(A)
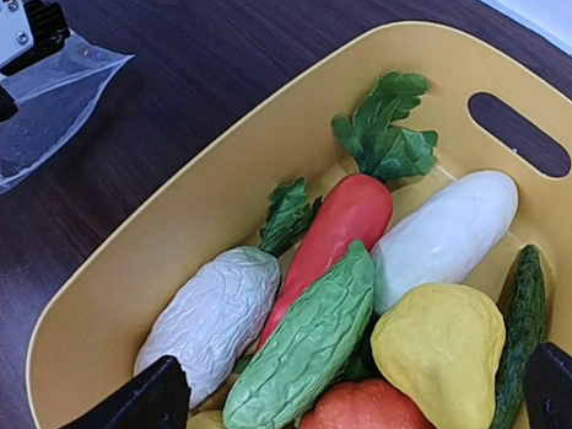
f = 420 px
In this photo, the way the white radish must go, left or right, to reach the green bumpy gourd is left.
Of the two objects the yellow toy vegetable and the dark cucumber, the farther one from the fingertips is the dark cucumber.
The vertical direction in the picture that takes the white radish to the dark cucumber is down.
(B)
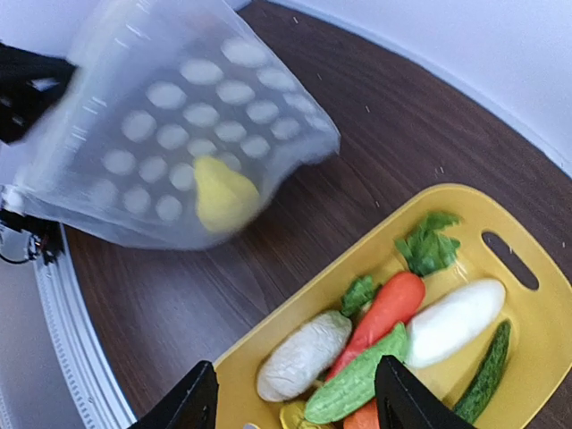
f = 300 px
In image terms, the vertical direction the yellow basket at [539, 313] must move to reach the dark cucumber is down.
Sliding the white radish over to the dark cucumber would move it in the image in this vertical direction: down.
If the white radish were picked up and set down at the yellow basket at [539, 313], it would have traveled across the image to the right.
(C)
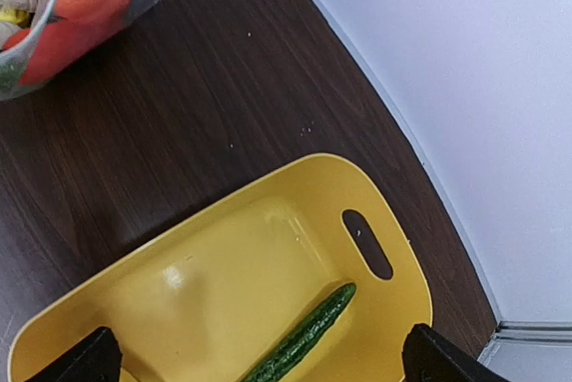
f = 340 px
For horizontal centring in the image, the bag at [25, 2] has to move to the right.
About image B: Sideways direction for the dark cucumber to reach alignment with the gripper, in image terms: left.
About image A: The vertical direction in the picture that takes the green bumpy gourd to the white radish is up.
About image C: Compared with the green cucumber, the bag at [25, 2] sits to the left in the photo.
